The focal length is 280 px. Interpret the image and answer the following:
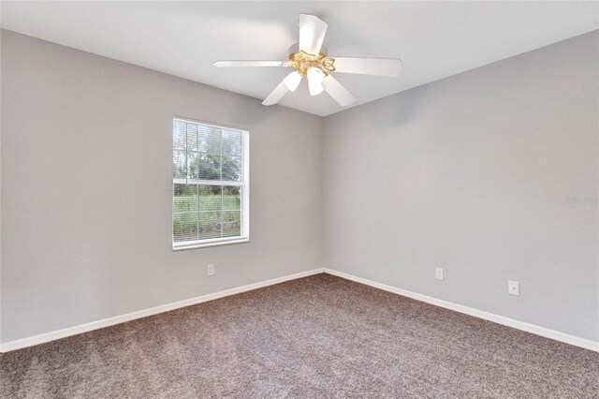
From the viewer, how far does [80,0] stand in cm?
180

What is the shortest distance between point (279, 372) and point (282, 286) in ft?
5.83

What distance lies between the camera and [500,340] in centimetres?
222

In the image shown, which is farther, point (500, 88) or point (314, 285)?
point (314, 285)

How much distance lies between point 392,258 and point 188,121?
9.18 feet

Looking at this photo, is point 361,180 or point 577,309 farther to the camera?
point 361,180

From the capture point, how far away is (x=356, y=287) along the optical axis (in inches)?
141

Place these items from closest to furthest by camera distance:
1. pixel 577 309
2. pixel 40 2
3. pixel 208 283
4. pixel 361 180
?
1. pixel 40 2
2. pixel 577 309
3. pixel 208 283
4. pixel 361 180

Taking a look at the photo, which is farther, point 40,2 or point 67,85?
point 67,85

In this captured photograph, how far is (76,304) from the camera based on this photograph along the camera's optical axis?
92.2 inches

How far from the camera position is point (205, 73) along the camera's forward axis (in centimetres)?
282

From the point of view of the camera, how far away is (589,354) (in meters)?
2.03

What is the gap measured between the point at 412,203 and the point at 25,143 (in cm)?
357

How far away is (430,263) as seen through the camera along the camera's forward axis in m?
3.05

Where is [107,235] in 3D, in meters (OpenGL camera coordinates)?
(-1.69, -0.32, -2.49)

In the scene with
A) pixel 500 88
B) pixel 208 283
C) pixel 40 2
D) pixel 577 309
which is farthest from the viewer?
pixel 208 283

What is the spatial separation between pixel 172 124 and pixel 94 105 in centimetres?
66

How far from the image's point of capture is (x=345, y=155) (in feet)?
13.0

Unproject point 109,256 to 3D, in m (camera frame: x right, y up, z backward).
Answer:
(-1.68, -0.50, -2.50)

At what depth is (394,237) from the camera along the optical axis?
11.1 ft

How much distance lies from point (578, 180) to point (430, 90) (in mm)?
1533

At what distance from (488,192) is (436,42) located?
1.41m

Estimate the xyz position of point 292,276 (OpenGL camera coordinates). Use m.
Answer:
(-0.10, -1.07, -3.91)
